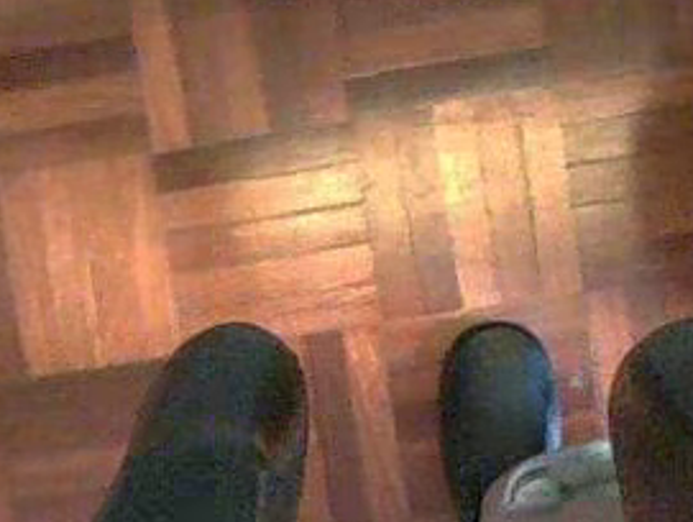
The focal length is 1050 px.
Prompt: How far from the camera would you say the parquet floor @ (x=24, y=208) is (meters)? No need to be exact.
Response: 0.65m

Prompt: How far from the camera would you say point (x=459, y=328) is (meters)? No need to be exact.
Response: 0.63m

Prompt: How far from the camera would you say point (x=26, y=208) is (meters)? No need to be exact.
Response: 0.65m

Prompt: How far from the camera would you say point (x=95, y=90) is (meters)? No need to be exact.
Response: 0.64m

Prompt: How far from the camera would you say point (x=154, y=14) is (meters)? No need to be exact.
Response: 0.64m

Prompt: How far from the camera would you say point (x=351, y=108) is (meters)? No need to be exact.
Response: 0.63m

